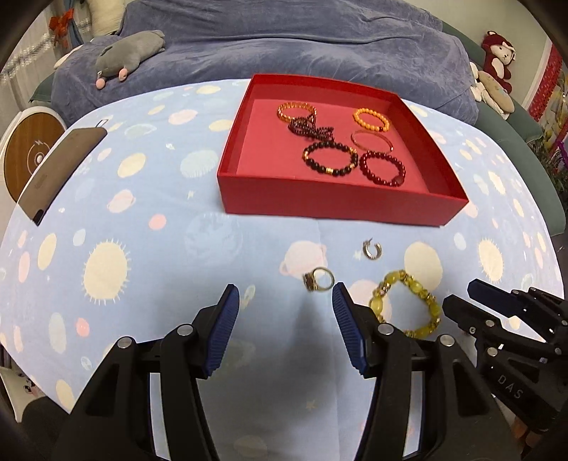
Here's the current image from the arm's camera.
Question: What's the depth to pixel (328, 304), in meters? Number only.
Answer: 0.160

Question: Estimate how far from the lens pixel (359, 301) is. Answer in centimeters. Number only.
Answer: 16.1

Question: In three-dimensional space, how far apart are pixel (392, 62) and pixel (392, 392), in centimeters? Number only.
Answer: 114.5

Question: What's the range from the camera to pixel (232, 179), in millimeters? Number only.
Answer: 153

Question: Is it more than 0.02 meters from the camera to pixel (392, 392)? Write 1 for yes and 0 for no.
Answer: 1

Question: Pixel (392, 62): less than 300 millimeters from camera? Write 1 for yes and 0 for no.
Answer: 0

